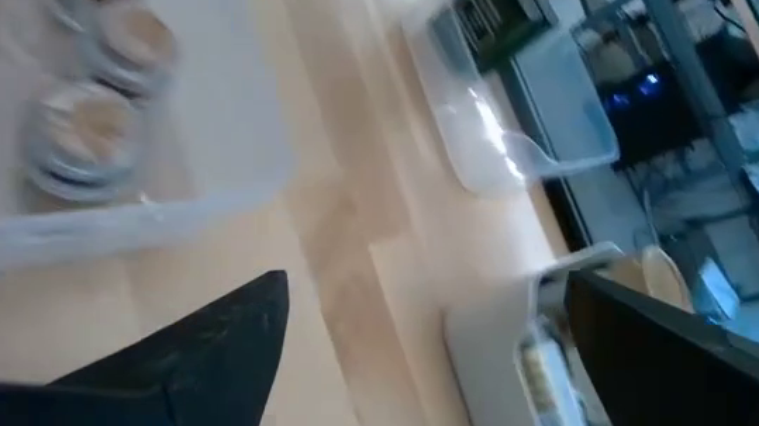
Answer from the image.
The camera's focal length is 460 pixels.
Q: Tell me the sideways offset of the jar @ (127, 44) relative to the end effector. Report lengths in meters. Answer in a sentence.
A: In the left-right direction, the jar @ (127, 44) is displaced from the claw by 0.117 meters left.
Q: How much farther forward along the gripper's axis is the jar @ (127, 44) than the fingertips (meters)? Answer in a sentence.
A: Along the tool axis, the jar @ (127, 44) sits beyond the tool tip by 0.101 meters.
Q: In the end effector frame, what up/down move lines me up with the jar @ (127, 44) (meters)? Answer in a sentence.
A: Seen from the wrist camera, the jar @ (127, 44) sits off the gripper axis vertically, at 0.057 meters up.
